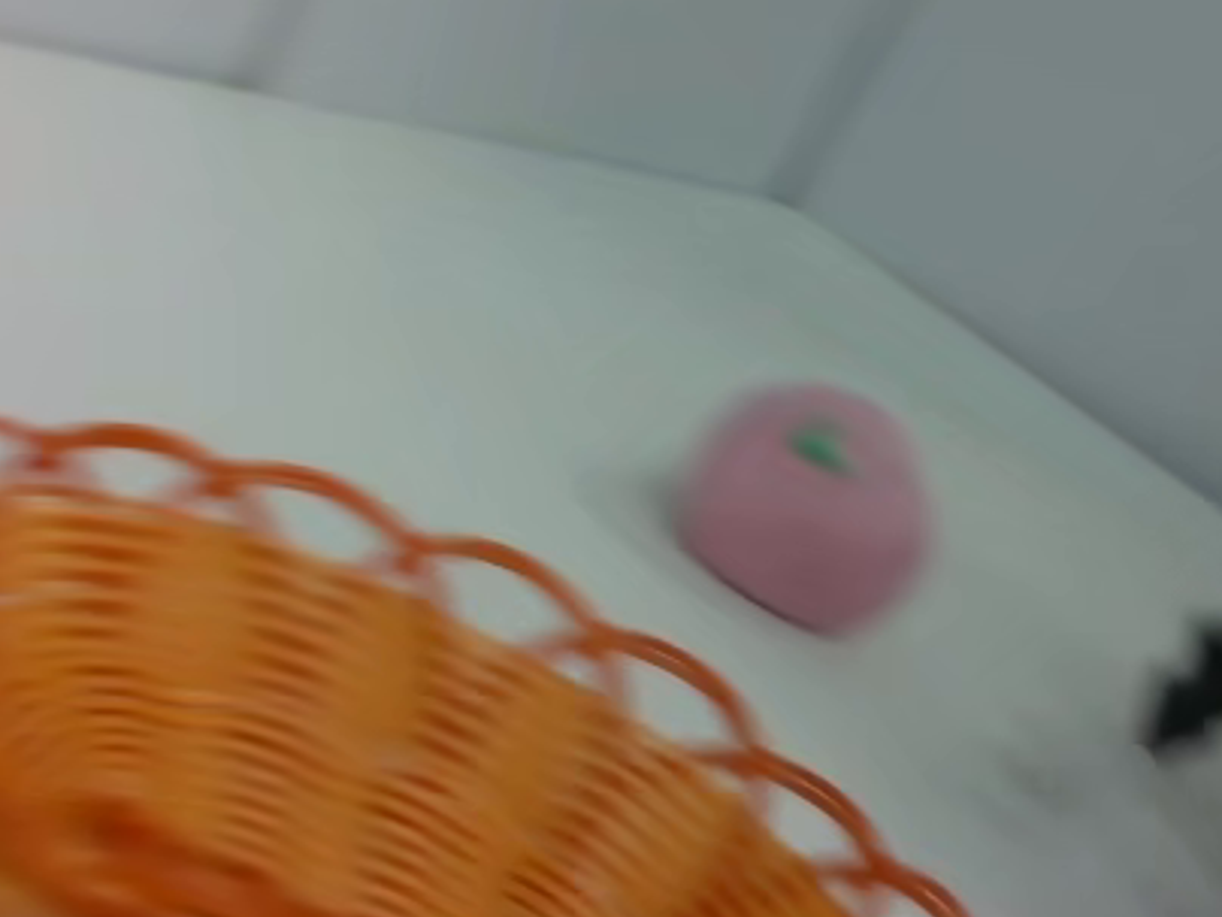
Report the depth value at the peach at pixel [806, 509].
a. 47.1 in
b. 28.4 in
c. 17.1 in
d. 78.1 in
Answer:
c
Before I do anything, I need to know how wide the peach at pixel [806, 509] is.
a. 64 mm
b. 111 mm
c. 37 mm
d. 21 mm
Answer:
a
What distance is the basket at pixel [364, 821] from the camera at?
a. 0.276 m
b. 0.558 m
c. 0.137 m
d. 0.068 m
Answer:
a
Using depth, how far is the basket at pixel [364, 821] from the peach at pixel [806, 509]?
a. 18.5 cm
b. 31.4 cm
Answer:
a
